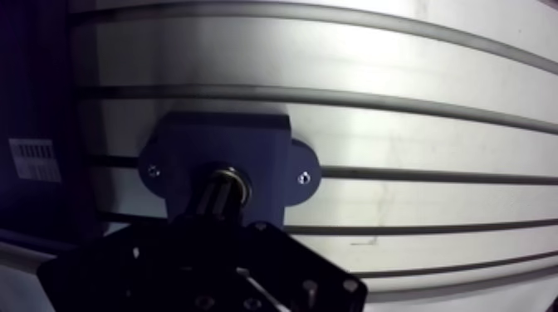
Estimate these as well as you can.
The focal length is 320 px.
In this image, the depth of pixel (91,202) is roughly 21.3 centimetres.
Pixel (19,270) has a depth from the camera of 24.7 centimetres.
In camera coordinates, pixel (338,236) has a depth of 23.5 centimetres.
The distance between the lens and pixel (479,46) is 17.1 centimetres.
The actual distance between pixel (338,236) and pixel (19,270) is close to 33.0 centimetres.
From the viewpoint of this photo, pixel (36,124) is 18.1 centimetres away.
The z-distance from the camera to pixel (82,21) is 16.1 centimetres.
